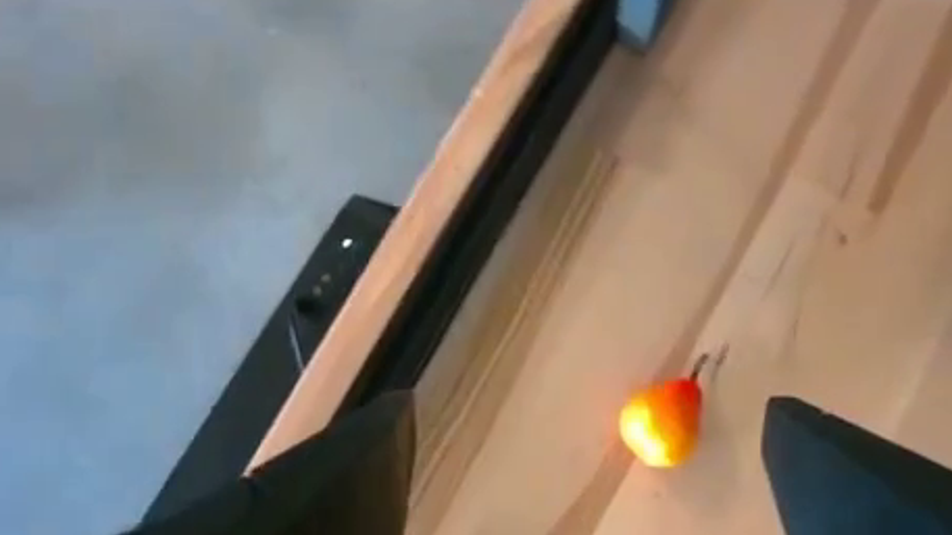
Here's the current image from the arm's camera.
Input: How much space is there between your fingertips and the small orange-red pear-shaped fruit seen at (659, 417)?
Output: 15.3 cm.
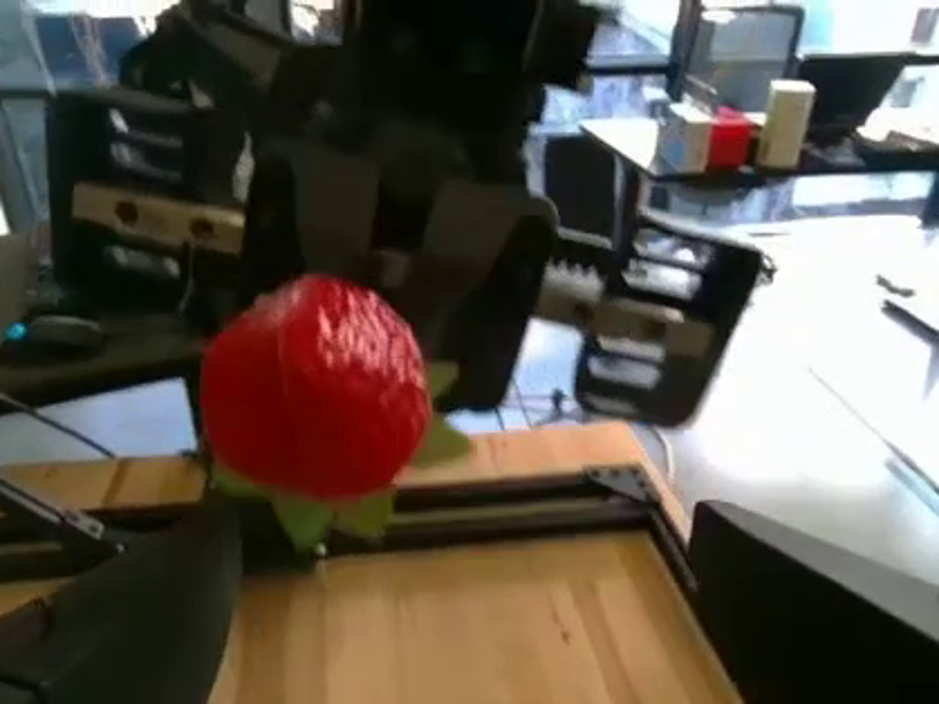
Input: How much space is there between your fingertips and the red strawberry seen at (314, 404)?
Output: 3.3 cm.
